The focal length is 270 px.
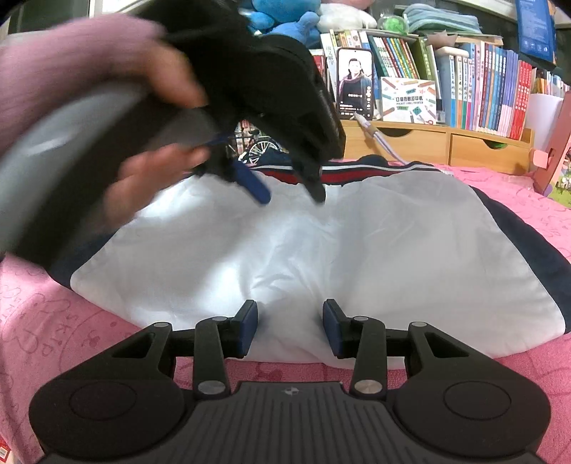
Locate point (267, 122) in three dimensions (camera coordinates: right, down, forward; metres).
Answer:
(-0.014, -0.073, 0.144)

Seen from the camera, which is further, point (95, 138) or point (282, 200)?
point (282, 200)

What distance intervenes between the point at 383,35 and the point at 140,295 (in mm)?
635

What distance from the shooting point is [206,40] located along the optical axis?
8.6 centimetres

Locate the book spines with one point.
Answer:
(499, 93)

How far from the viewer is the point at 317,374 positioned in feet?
0.431

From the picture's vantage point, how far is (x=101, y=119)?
0.215 ft

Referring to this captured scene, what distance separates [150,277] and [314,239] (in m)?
0.139

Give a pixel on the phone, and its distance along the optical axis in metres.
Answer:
(354, 83), 0.469 metres

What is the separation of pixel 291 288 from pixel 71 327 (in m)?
0.189

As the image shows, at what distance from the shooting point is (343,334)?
0.321 feet

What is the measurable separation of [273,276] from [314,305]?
0.040 meters

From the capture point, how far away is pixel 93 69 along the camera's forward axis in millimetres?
54

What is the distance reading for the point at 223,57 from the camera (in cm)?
9.8

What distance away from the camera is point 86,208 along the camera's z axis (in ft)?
0.232

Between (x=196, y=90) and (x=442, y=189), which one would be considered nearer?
(x=196, y=90)

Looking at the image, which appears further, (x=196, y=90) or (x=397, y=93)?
(x=397, y=93)

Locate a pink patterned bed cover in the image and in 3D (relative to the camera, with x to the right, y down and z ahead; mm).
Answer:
(517,200), at (378, -78, 324)

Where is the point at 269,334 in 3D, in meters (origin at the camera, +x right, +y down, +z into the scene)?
(-0.012, 0.050, 0.149)

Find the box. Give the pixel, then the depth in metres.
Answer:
(408, 99), 0.433 metres

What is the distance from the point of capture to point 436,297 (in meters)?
0.158
